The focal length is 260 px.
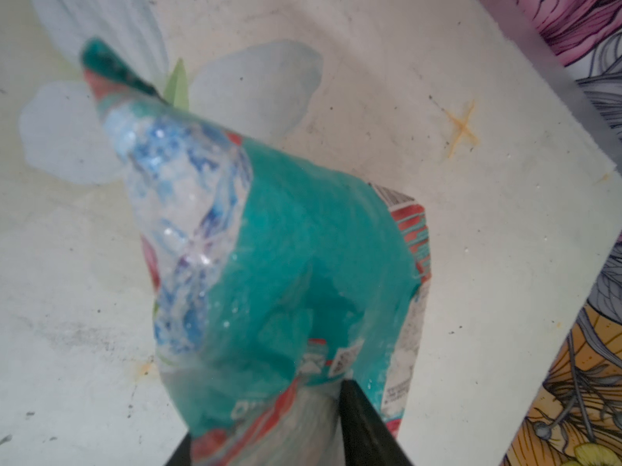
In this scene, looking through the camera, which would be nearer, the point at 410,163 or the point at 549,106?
the point at 410,163

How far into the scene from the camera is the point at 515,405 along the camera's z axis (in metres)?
0.234

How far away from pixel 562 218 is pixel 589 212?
0.103ft

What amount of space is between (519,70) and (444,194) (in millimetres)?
78

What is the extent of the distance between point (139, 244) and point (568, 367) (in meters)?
0.408

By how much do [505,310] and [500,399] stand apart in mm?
77

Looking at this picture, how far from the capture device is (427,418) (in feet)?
0.629

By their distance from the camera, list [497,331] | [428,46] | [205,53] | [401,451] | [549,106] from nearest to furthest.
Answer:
[401,451]
[205,53]
[428,46]
[549,106]
[497,331]

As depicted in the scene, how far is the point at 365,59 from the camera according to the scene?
127 mm

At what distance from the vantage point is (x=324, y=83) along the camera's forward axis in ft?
0.397

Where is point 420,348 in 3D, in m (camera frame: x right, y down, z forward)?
(0.071, 0.071, 0.175)

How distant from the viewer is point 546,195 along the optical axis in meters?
0.197

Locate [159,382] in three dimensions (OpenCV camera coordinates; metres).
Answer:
(-0.071, 0.065, 0.112)

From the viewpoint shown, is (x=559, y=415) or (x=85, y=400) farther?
(x=559, y=415)

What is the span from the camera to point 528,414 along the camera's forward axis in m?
0.301

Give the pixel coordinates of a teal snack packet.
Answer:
[285,262]

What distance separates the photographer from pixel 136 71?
0.092 m

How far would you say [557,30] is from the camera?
18.9cm
